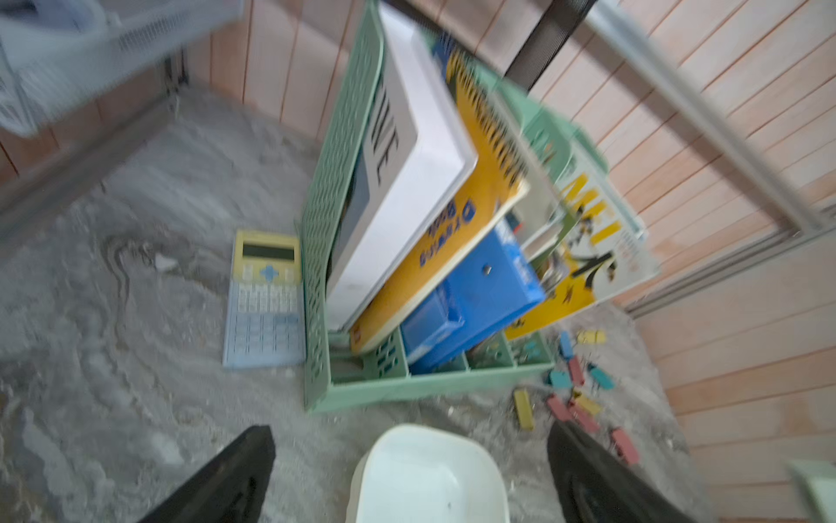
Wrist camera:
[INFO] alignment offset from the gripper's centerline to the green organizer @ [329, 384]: 72 mm to the left / 114 mm down.
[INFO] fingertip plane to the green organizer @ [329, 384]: 125 mm.
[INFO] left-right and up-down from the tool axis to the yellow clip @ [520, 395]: 176 mm to the right / 293 mm down.
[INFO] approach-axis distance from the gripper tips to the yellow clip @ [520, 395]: 269 mm.
